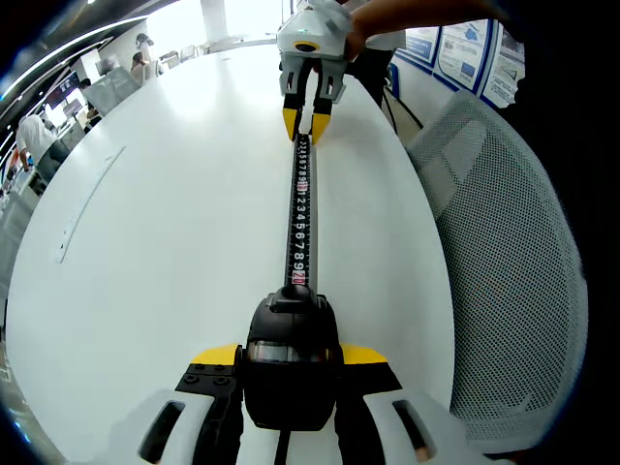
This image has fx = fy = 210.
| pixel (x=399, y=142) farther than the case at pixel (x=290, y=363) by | 8 inches |
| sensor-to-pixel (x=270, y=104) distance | 13 inches |
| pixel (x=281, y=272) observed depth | 7 inches |
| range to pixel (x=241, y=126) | 12 inches |
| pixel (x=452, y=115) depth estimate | 8 inches |
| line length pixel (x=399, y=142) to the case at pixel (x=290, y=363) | 13 inches |
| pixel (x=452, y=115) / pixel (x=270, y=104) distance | 13 inches |
